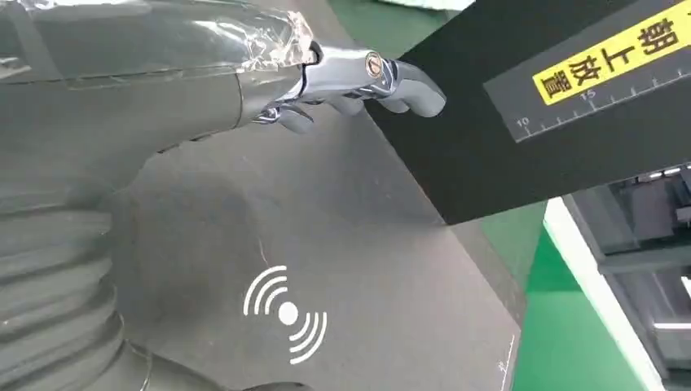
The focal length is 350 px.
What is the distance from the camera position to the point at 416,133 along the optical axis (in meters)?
0.279

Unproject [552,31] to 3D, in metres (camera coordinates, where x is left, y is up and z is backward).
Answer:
(-0.113, 0.093, -0.194)

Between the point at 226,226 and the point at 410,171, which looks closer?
the point at 226,226

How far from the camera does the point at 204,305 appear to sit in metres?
0.165

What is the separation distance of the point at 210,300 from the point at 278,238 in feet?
0.165

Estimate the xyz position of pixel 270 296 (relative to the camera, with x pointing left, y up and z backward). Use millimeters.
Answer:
(44, -53, -188)

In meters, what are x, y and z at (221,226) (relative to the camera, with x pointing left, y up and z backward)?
(0.068, -0.015, -0.181)

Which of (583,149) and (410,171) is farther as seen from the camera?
(410,171)

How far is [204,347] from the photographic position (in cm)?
15.9

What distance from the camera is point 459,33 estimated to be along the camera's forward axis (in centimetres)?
22.1

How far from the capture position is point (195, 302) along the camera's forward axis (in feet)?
0.533

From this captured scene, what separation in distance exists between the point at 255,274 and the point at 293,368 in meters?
0.054

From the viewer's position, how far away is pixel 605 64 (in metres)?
0.189

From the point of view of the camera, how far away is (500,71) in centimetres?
22.0

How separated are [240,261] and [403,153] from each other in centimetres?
16.9

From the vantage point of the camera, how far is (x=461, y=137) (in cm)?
26.0

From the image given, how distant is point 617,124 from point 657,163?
3.3cm

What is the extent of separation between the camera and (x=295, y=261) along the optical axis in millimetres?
205

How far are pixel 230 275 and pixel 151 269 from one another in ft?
0.119

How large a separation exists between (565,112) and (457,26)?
0.086 m

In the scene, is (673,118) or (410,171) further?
(410,171)
